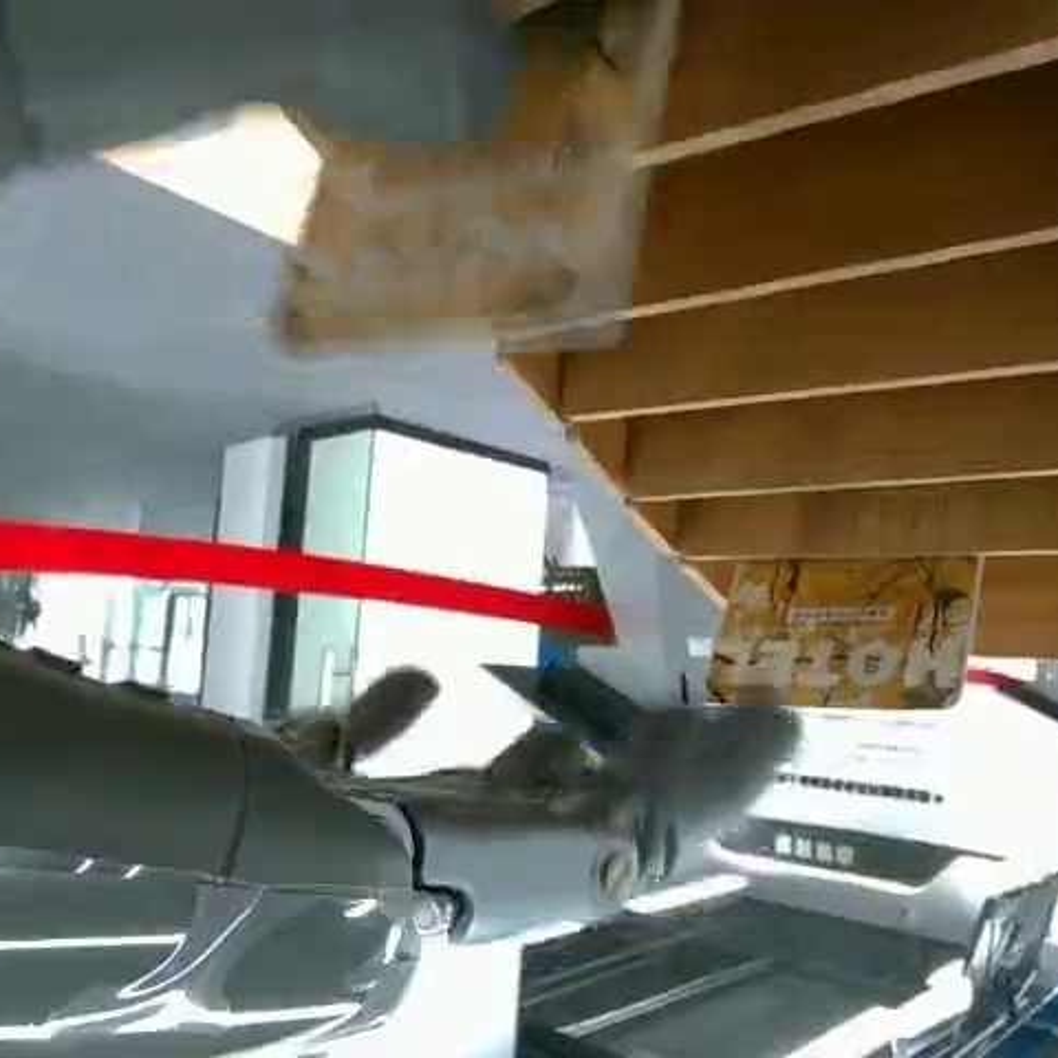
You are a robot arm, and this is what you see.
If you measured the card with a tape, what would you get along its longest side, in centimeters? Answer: 5.2 cm
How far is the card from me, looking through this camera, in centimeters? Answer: 19.5 cm
